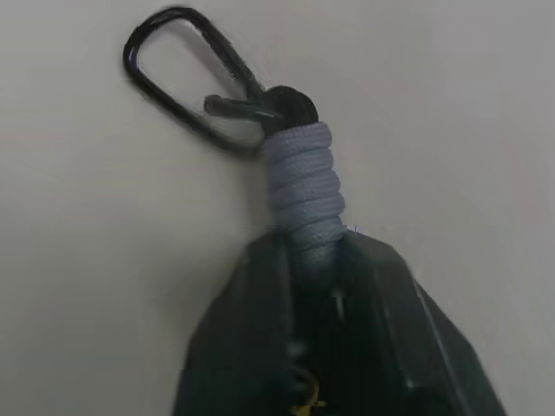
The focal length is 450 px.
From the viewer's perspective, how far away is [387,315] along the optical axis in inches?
2.55

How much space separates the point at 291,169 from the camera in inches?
3.47

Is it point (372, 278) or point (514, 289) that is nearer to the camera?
point (372, 278)

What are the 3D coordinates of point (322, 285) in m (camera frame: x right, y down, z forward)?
(0.009, 0.015, 0.086)

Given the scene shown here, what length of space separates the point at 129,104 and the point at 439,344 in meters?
0.085

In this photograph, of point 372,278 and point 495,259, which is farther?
point 495,259

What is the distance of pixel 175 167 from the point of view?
0.105 metres

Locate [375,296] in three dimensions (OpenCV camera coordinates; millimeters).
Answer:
(15, 14, 68)

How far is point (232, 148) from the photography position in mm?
105

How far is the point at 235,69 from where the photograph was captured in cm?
10.4

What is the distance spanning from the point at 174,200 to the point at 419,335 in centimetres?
6.3

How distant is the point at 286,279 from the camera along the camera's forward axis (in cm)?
6.8

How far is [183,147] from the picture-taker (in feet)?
0.345

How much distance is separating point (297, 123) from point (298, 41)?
0.095ft

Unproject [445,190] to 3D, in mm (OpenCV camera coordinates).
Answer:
(41, -4, 107)

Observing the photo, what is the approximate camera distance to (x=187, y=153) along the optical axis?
105 millimetres

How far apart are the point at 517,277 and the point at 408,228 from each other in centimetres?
2.7

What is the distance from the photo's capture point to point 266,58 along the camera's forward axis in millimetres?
108

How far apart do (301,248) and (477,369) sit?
3.7 cm

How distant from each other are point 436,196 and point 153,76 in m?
0.074
